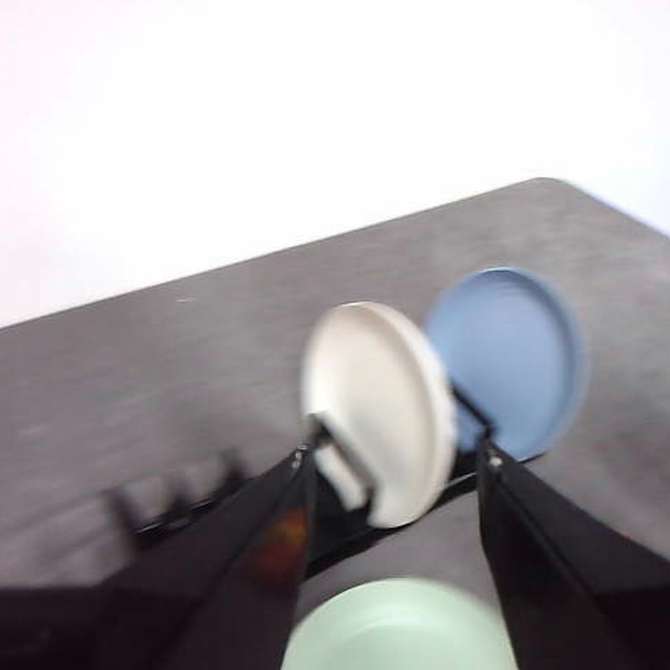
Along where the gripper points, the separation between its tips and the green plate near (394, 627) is 28.7 cm.
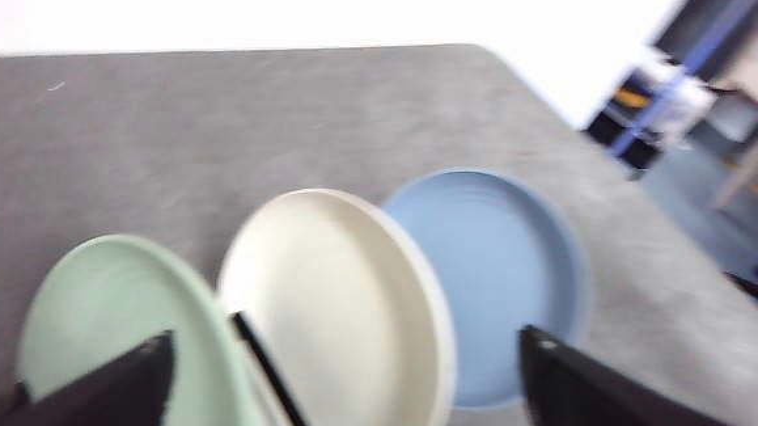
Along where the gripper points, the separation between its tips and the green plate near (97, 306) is 21.0 cm.
